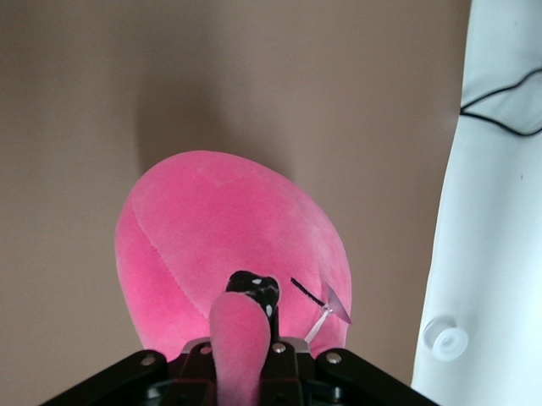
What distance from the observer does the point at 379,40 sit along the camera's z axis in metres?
0.383

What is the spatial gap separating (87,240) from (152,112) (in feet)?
0.540

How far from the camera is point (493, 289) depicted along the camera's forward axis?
1.632 feet

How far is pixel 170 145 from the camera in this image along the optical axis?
0.367 meters

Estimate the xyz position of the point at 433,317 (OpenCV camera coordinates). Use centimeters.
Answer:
(24.0, 17.0, 48.8)

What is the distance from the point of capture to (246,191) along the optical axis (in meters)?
0.205

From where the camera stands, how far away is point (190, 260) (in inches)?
7.08

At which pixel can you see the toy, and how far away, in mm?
[229,238], 185 mm

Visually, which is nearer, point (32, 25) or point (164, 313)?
point (164, 313)

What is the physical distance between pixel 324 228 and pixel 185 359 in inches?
5.00

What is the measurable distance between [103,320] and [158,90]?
282 millimetres

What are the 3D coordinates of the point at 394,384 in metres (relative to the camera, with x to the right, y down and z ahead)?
(0.036, 0.053, 0.096)

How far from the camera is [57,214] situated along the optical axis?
1.184 ft

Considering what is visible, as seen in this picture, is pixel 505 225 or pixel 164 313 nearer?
pixel 164 313

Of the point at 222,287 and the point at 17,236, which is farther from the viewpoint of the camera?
the point at 17,236

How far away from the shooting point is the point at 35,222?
0.358 metres

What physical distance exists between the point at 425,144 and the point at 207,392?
41.8 cm

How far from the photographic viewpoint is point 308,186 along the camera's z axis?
1.330ft
